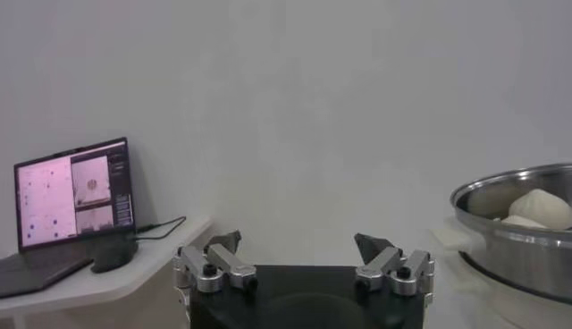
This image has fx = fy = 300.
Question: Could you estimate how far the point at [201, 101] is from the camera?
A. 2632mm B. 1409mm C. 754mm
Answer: C. 754mm

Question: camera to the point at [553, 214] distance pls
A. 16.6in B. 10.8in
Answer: A. 16.6in

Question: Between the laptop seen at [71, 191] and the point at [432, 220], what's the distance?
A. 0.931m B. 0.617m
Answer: A. 0.931m

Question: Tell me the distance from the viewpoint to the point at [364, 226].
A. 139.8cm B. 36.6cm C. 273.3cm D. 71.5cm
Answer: D. 71.5cm

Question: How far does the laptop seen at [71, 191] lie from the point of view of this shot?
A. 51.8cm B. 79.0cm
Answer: B. 79.0cm

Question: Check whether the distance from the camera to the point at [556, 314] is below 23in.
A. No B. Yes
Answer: B. Yes

